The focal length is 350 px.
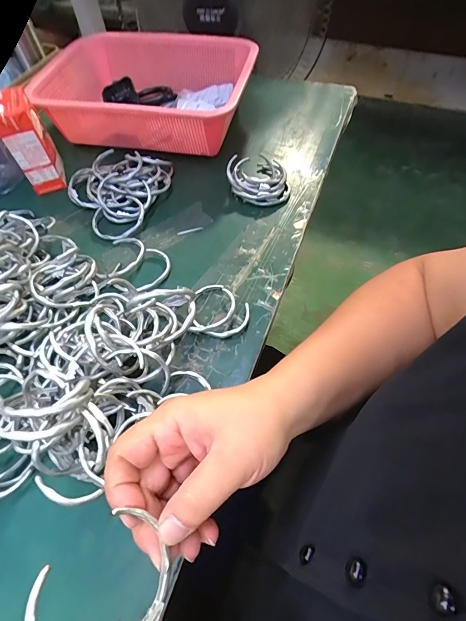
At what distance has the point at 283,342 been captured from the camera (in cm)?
111.5

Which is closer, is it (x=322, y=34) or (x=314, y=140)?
(x=314, y=140)

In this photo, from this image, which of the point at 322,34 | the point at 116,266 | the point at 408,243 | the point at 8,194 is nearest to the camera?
the point at 116,266

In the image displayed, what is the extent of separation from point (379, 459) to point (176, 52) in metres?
0.62

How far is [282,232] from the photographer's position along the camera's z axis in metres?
0.42

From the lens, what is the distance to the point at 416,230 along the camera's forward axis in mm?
1367

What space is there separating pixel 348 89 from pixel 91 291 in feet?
1.65

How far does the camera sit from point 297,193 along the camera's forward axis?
0.46 meters

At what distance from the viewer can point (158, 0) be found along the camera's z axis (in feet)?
1.97

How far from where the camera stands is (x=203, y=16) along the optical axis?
568mm

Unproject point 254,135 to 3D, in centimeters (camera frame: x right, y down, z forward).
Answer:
(3.2, -26.3, 52.5)

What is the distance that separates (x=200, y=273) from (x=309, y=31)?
460mm

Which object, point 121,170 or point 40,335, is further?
point 121,170

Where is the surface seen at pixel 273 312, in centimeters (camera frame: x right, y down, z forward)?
(4.2, 0.3, 36.4)

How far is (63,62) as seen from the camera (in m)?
0.52

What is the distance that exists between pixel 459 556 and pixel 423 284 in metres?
0.21

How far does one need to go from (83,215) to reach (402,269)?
38.3 cm

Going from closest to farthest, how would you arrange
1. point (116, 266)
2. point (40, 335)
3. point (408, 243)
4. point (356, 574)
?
1. point (356, 574)
2. point (40, 335)
3. point (116, 266)
4. point (408, 243)

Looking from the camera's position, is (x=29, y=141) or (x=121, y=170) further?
(x=121, y=170)

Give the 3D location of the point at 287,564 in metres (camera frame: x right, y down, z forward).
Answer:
(0.034, 0.158, 0.218)

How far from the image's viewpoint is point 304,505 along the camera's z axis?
245 mm

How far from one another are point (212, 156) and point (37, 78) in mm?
267

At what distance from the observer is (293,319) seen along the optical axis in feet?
3.80
